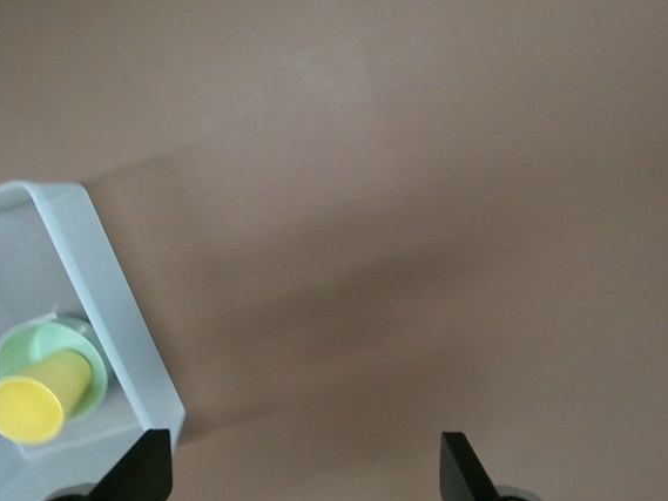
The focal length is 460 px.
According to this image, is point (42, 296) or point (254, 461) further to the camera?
point (254, 461)

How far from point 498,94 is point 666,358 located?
1.310 feet

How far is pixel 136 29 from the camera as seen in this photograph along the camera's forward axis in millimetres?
463

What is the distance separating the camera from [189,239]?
517mm

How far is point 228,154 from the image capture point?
494mm

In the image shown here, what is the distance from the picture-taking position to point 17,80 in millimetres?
473

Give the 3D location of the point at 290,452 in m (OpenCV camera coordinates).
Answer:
(-0.057, 0.267, 0.591)

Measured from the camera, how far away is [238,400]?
57.0 cm

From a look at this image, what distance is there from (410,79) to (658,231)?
0.34 m

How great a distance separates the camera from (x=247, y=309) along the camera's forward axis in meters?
0.54

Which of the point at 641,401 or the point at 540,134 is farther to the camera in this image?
the point at 641,401

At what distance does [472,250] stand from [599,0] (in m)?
0.28

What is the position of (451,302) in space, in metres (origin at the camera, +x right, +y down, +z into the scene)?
(0.140, 0.062, 0.540)

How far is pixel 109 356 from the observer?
1.400 ft

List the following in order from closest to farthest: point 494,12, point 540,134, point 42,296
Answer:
1. point 494,12
2. point 540,134
3. point 42,296

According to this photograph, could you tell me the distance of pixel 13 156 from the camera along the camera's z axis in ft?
1.61

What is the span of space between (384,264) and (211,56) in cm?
28.8
